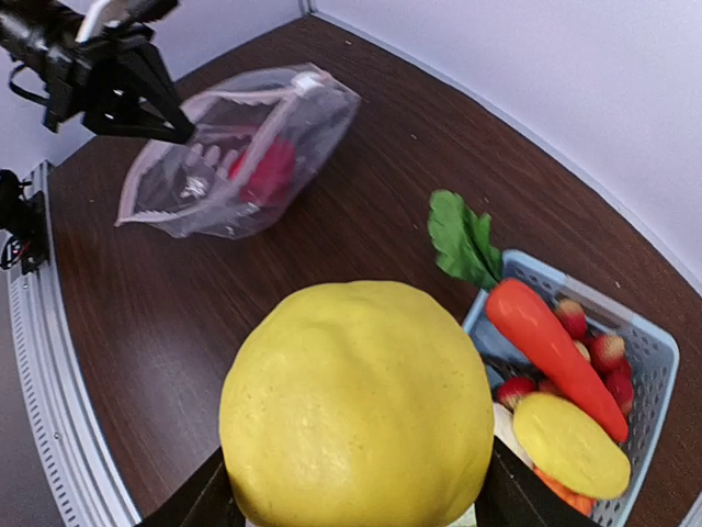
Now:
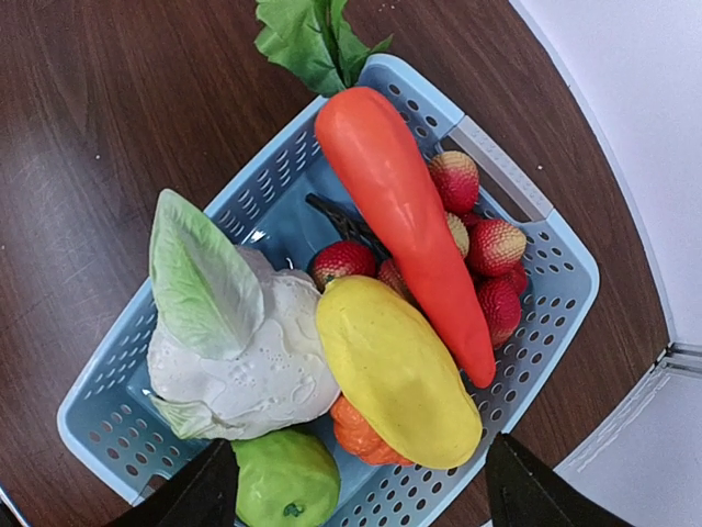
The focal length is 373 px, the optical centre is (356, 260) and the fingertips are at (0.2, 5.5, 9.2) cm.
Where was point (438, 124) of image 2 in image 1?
[551, 286]
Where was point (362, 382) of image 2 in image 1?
[554, 453]
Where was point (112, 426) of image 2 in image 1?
out of view
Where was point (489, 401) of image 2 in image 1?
[629, 452]
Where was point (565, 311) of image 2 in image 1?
[662, 377]
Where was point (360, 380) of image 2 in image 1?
[552, 452]
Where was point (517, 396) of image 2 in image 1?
[646, 444]
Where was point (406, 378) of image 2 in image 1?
[580, 442]
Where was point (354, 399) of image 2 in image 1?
[549, 465]
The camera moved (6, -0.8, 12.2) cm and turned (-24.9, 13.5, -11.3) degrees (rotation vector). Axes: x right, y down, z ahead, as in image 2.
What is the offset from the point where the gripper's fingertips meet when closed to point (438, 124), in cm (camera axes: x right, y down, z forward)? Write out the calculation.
Same point in image 1: (551, 286)
Lens distortion: too large to triangulate
Estimated depth ≈ 20.8 cm
Right of the camera ≈ 4.9 cm
Down from the camera ≈ -8.1 cm
From the fingertips = (right, down, depth) - fingertips = (4.9, -8.1, 20.8) - (0.2, 5.5, 9.2) = (4.7, -13.6, 11.6) cm
Between the fingers? no
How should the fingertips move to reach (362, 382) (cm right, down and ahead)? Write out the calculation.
Same point in image 1: (554, 453)
Lens distortion: too large to triangulate
Estimated depth ≈ 16.3 cm
Right of the camera ≈ 0.3 cm
Down from the camera ≈ 5.5 cm
From the fingertips = (right, down, depth) - fingertips = (0.3, 5.5, 16.3) - (0.2, 5.5, 9.2) = (0.1, 0.0, 7.1) cm
Between the fingers? no
